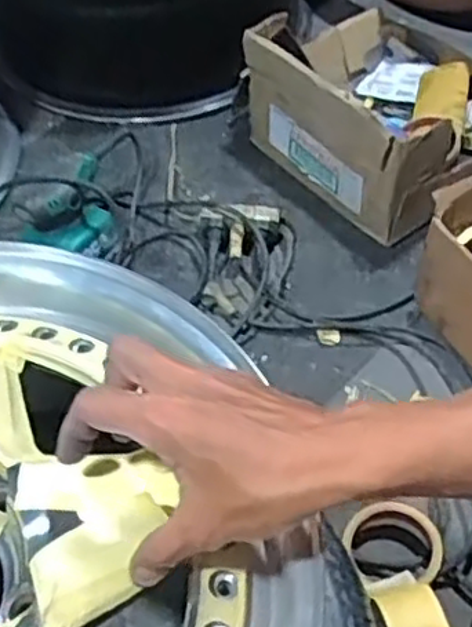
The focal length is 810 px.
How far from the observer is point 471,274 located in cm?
83.4

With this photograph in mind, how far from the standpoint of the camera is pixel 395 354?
93.6 cm

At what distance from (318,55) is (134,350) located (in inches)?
34.37

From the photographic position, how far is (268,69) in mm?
1048

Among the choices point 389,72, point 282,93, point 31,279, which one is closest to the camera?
point 31,279

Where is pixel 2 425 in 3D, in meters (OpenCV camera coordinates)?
(-0.140, 0.068, 0.489)

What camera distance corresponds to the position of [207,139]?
3.923 feet

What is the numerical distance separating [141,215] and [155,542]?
2.410ft

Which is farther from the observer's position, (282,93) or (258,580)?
(282,93)

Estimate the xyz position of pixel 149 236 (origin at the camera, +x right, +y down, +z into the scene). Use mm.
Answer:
(-113, -100, 1090)

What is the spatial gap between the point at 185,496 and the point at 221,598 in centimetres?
7.8

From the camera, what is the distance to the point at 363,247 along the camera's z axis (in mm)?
1056

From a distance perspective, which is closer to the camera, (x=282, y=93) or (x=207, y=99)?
(x=282, y=93)

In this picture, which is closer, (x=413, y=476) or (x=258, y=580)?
(x=413, y=476)

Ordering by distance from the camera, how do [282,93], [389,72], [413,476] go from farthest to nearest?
[389,72] > [282,93] > [413,476]

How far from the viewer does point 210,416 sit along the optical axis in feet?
1.26

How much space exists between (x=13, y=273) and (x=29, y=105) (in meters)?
0.78

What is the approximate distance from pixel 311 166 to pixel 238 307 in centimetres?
23.2

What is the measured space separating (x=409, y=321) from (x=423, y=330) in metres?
0.02

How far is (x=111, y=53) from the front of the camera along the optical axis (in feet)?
3.92

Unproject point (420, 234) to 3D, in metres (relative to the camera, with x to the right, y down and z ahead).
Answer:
(0.238, -0.100, 1.049)

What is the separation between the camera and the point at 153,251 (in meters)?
1.06

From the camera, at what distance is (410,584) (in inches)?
27.63
